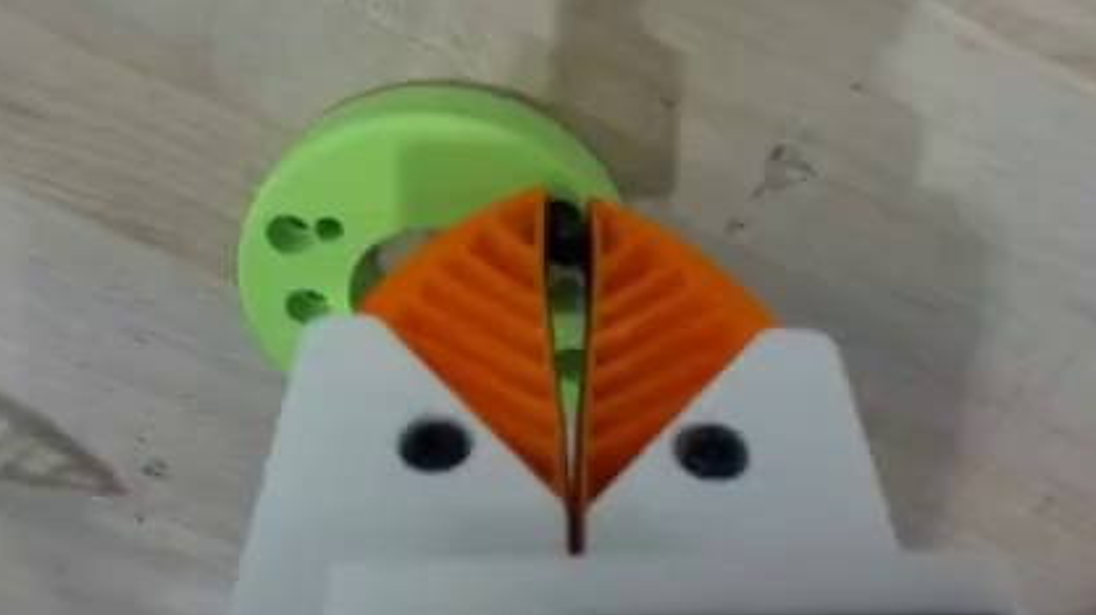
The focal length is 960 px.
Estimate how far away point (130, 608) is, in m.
0.300
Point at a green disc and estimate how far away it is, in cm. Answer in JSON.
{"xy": [419, 151], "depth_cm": 19.5}
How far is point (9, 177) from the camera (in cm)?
22.6
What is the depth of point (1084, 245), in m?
0.217
